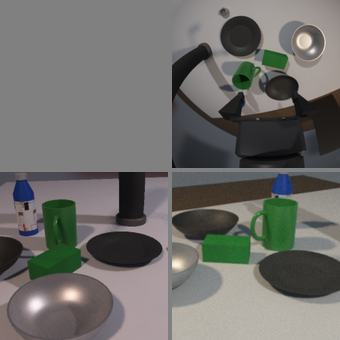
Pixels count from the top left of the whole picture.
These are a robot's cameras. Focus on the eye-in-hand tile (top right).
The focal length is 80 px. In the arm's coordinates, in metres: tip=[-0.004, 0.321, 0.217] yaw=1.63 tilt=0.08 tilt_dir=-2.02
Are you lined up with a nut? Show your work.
Nut: at (222, 10)
Going straight down, the gripper lands at: (269, 57)
Offset right in the image ≈ -0.185 m
Offset up in the image ≈ 0.201 m
Image right, in the arm's axes = (cos(yaw), sin(yaw)) = (cos(1.63), sin(1.63)) = (-0.059, 0.998)
Image up, in the arm's axes = (-sin(yaw), cos(yaw)) = (-0.998, -0.059)
Move = offset right × image right + offset up × image up = -0.185 × (-0.059, 0.998) + 0.201 × (-0.998, -0.059) = (-0.190, -0.196) m
Goal = tip + move = (-0.004, 0.321) + (-0.190, -0.196) = (-0.194, 0.125) m
Distance to move = √((-0.190)² + (-0.196)²) = 0.273 m
Lined up (within 0.02 m)? 0.273 ≥ 0.02, so no
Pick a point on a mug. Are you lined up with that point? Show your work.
Mug: at (246, 71)
Going straight down, the gripper lands at: (269, 57)
Offset right in the image ≈ -0.082 m
Offset up in the image ≈ -0.042 m
Image right, in the arm's axes = (cos(yaw), sin(yaw)) = (cos(1.63), sin(1.63)) = (-0.059, 0.998)
Image up, in the arm's axes = (-sin(yaw), cos(yaw)) = (-0.998, -0.059)
Move = offset right × image right + offset up × image up = -0.082 × (-0.059, 0.998) + (-0.042) × (-0.998, -0.059) = (0.047, -0.079) m
Goal = tip + move = (-0.004, 0.321) + (0.047, -0.079) = (0.043, 0.242) m
Distance to move = √(0.047² + (-0.079)²) = 0.092 m
Lined up (within 0.02 m)? 0.092 ≥ 0.02, so no
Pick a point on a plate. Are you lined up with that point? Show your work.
Plate: at (240, 36)
Going straight down, the gripper lands at: (269, 57)
Offset right in the image ≈ -0.115 m
Offset up in the image ≈ 0.078 m
Image right, in the arm's axes = (cos(yaw), sin(yaw)) = (cos(1.63), sin(1.63)) = (-0.059, 0.998)
Image up, in the arm's axes = (-sin(yaw), cos(yaw)) = (-0.998, -0.059)
Move = offset right × image right + offset up × image up = -0.115 × (-0.059, 0.998) + 0.078 × (-0.998, -0.059) = (-0.071, -0.119) m
Goal = tip + move = (-0.004, 0.321) + (-0.071, -0.119) = (-0.075, 0.202) m
Distance to move = √((-0.071)² + (-0.119)²) = 0.139 m
Lined up (within 0.02 m)? 0.139 ≥ 0.02, so no
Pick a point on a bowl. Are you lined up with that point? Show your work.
Bowl: at (308, 42)
Going straight down, the gripper lands at: (269, 57)
Offset right in the image ≈ 0.159 m
Offset up in the image ≈ 0.067 m
Image right, in the arm's axes = (cos(yaw), sin(yaw)) = (cos(1.63), sin(1.63)) = (-0.059, 0.998)
Image up, in the arm's axes = (-sin(yaw), cos(yaw)) = (-0.998, -0.059)
Move = offset right × image right + offset up × image up = 0.159 × (-0.059, 0.998) + 0.067 × (-0.998, -0.059) = (-0.076, 0.155) m
Goal = tip + move = (-0.004, 0.321) + (-0.076, 0.155) = (-0.080, 0.476) m
Distance to move = √((-0.076)² + 0.155²) = 0.173 m
Lined up (within 0.02 m)? 0.173 ≥ 0.02, so no
